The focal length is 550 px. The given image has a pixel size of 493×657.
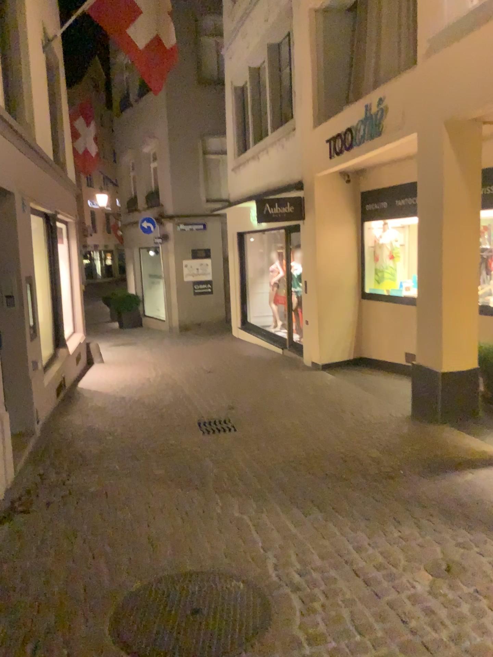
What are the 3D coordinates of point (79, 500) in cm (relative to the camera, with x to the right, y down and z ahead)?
(-114, 123, 374)

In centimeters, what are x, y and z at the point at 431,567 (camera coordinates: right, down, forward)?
(93, 123, 273)

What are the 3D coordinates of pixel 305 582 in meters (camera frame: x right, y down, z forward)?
(0.29, 1.27, 2.67)

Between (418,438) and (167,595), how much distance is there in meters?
2.85

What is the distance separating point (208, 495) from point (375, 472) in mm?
1261

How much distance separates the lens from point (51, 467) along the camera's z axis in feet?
14.4

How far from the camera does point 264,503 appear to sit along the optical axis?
3646mm

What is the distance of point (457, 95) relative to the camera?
177 inches

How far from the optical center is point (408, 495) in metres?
3.63

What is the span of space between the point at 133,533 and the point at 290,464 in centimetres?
151

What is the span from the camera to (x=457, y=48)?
4.38 metres

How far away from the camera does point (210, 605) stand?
251cm

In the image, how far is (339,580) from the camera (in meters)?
2.67

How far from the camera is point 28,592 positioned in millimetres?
2639

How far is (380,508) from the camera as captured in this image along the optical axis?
11.4 ft
